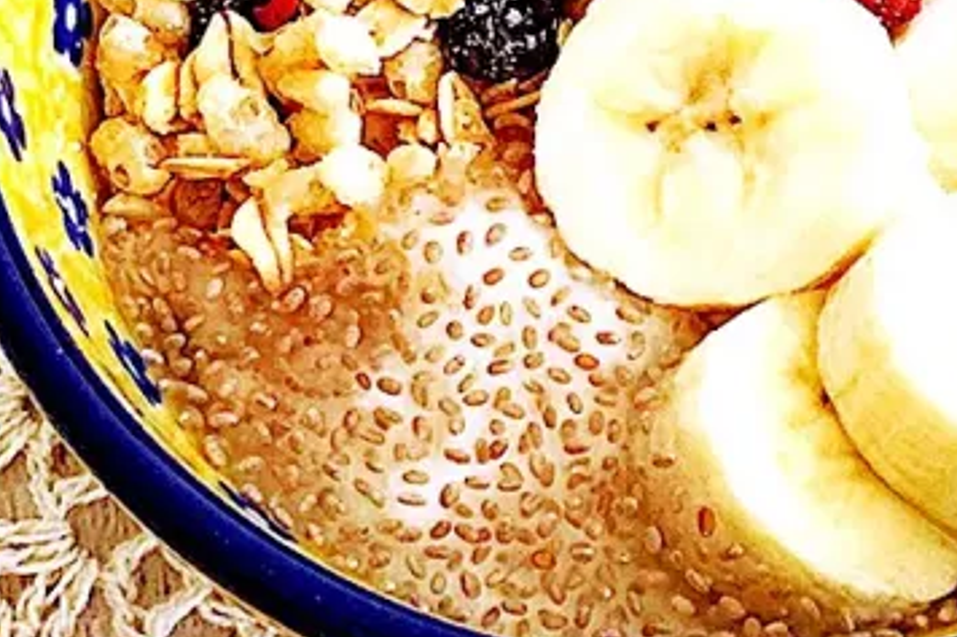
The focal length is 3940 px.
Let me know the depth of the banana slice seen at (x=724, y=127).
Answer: 36.4 centimeters
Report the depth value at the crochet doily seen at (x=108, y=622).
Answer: 35.6 centimeters
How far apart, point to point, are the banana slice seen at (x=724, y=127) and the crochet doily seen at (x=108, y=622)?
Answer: 7.2 centimeters
